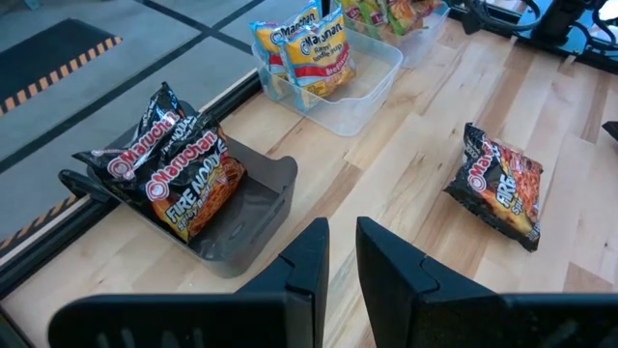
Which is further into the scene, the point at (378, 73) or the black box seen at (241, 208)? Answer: The point at (378, 73) is the more distant one.
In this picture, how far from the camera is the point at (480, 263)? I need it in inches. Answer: I'd say 14.1 in.
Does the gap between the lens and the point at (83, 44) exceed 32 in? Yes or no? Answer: Yes
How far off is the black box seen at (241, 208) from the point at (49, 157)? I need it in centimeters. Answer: It's about 150.3 cm.
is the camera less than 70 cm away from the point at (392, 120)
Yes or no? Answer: Yes
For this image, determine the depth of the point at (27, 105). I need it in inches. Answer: Estimated at 62.2 in.
